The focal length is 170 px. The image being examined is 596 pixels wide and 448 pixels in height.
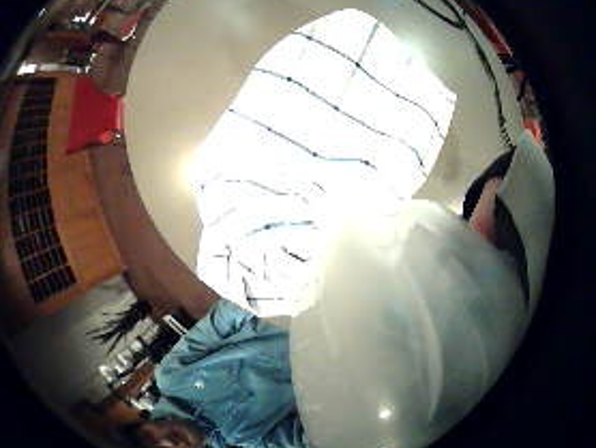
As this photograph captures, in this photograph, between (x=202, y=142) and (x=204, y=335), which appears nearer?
(x=202, y=142)

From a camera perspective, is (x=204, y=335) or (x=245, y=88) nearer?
(x=245, y=88)

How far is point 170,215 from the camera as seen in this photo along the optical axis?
9.71 inches

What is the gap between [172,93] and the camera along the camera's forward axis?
17.0 cm

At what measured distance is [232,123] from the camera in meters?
0.184

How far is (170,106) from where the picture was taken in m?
0.179

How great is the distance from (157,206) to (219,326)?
1.404 feet

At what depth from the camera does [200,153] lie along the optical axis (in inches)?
7.99

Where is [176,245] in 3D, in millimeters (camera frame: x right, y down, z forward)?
(-228, 48, 266)

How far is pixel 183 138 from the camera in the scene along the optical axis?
197mm

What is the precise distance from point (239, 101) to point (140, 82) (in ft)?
0.885

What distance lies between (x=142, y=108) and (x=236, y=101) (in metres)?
0.227

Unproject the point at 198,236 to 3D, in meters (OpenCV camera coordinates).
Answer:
(-0.168, 0.026, 0.251)

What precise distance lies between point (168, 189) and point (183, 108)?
0.143 metres

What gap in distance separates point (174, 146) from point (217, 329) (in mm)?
540

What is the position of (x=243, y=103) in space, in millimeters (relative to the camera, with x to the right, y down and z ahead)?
(-67, -158, 174)

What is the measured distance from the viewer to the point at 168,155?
0.209 metres

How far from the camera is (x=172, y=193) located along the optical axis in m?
0.232

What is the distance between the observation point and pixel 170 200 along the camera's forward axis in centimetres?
23.6

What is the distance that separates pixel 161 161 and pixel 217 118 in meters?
0.136

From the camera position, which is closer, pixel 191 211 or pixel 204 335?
pixel 191 211
